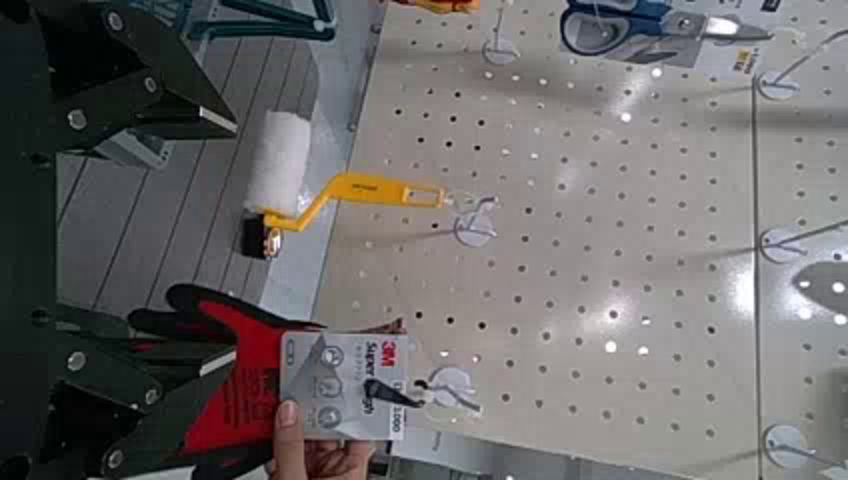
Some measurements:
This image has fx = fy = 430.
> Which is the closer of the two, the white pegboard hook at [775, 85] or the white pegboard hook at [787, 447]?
In the comparison between the white pegboard hook at [775, 85] and the white pegboard hook at [787, 447], the closer to the camera is the white pegboard hook at [787, 447].
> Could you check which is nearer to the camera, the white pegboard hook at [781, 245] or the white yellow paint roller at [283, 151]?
Of the white pegboard hook at [781, 245] and the white yellow paint roller at [283, 151], the shallower in depth is the white yellow paint roller.
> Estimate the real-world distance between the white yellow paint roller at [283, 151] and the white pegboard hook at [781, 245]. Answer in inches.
The distance of the white yellow paint roller at [283, 151] from the white pegboard hook at [781, 245] is about 17.8 inches.
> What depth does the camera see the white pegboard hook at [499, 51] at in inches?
In this image, the depth of the white pegboard hook at [499, 51] is roughly 18.2 inches.
